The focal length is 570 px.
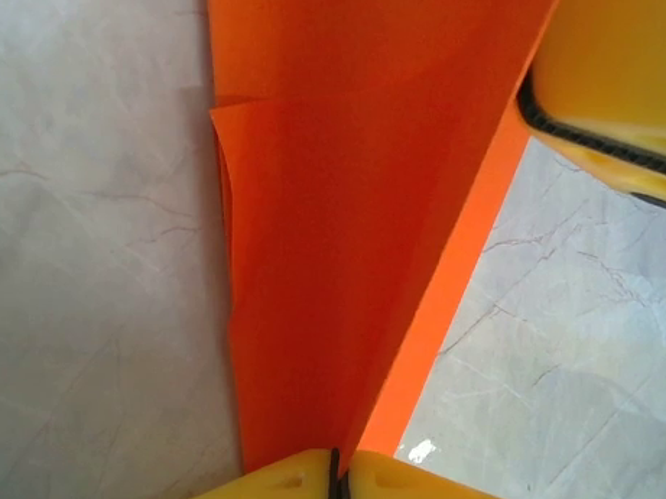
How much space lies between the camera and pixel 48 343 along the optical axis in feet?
0.207

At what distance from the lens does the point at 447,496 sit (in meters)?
0.071

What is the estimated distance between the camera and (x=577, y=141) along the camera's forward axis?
0.071m

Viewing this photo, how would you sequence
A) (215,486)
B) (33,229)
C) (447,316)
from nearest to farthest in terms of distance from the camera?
(33,229)
(215,486)
(447,316)

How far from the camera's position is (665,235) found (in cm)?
23.7

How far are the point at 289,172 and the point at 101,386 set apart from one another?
0.123 feet

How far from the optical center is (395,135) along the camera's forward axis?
82mm

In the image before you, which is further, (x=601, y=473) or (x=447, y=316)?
(x=601, y=473)

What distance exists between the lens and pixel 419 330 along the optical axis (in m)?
0.114

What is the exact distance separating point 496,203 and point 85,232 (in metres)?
0.095

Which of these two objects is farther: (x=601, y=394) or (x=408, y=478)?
(x=601, y=394)

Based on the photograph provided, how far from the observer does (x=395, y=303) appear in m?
0.087

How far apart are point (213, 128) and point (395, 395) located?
6.3 cm

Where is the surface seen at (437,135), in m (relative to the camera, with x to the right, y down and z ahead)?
(0.015, -0.016, 0.081)

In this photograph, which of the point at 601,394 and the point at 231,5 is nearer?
the point at 231,5

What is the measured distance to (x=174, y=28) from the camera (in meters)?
0.071

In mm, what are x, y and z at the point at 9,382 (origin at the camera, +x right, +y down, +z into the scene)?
(-35, 14, 60)

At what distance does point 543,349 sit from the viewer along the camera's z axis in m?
0.159

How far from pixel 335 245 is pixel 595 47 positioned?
0.042 metres

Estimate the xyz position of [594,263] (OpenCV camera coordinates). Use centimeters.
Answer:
(8.4, 0.5, 18.1)

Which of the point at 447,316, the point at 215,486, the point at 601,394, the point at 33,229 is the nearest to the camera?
the point at 33,229

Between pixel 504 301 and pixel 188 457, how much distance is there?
8.9 centimetres
